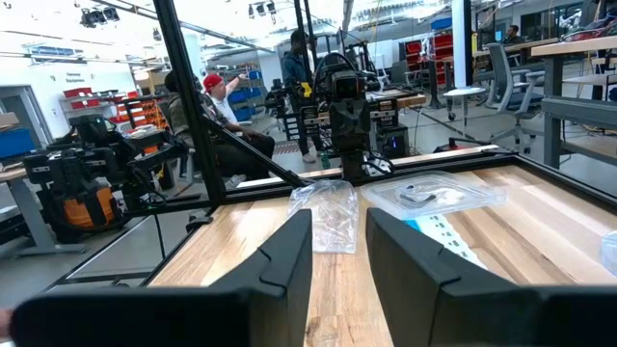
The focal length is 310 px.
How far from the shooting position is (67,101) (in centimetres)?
449.6

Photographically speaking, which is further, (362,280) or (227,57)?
(227,57)

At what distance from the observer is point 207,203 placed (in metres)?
0.827

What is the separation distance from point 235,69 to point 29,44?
2830 mm

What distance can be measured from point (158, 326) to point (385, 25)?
5260mm

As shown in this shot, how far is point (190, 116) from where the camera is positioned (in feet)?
2.483

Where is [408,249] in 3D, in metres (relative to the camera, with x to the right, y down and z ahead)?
(0.024, 0.018, 0.073)

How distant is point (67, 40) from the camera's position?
4.671 meters

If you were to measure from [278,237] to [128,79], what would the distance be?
20.014 feet

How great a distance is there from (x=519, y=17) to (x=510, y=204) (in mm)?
5125

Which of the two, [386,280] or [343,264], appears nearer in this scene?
[386,280]

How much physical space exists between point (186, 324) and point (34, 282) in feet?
11.402

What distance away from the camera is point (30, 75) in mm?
4181

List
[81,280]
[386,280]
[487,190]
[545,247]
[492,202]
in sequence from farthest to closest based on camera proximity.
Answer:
1. [81,280]
2. [487,190]
3. [492,202]
4. [545,247]
5. [386,280]

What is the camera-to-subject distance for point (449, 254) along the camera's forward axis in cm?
7.0

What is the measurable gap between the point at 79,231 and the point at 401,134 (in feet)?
11.039

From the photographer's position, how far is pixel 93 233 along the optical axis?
10.867 ft

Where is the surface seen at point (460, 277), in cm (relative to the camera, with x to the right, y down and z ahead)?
(3.0, 2.0, 6.1)

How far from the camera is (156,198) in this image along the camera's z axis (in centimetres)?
87.6

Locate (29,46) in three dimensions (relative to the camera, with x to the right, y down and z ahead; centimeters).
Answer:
(-391.1, -177.3, 436.0)

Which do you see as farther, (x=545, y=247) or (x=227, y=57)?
(x=227, y=57)

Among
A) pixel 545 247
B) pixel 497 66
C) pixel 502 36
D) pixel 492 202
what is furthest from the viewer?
pixel 502 36

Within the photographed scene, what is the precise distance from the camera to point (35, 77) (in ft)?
13.835
